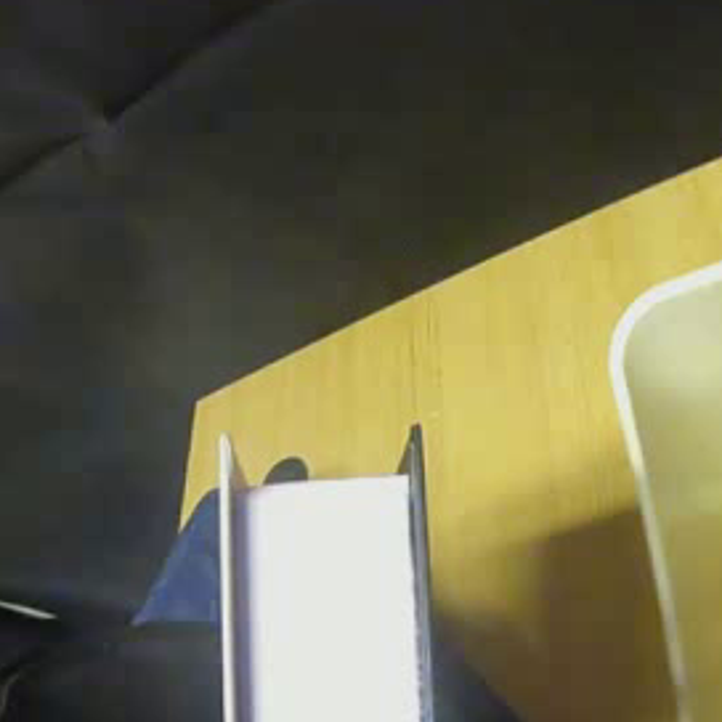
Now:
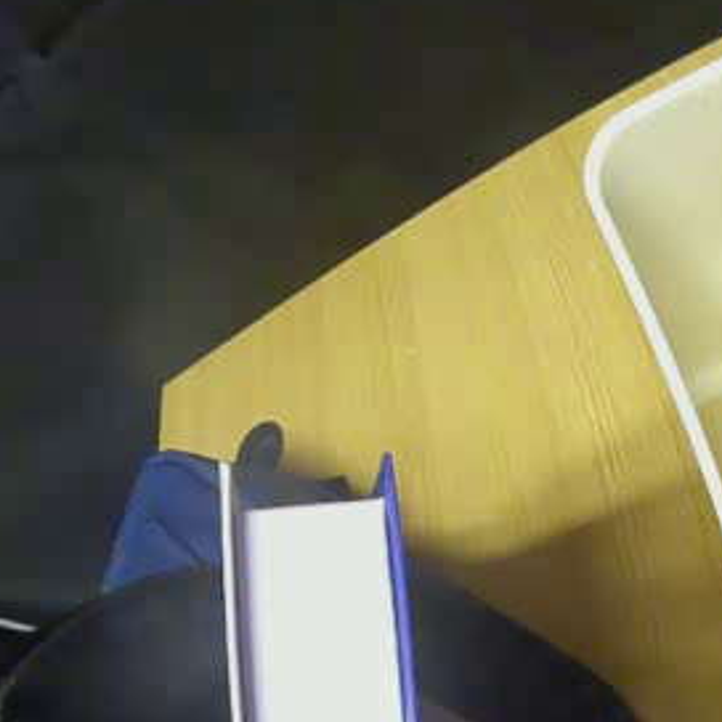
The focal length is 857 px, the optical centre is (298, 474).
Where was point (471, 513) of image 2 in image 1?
[466, 574]
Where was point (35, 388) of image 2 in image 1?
[75, 400]
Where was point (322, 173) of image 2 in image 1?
[370, 235]
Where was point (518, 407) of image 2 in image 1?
[527, 484]
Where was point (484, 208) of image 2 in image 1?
[521, 278]
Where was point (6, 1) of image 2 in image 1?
[77, 67]
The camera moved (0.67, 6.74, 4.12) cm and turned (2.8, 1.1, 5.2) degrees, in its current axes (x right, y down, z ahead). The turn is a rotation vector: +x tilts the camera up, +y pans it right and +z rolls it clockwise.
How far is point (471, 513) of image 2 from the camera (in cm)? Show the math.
In image 1: (466, 574)
Lens distortion: too large to triangulate
Estimated depth ≈ 51.4 cm
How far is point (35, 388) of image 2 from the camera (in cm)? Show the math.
In image 1: (75, 400)
Lens distortion: too large to triangulate
Estimated depth ≈ 75.3 cm
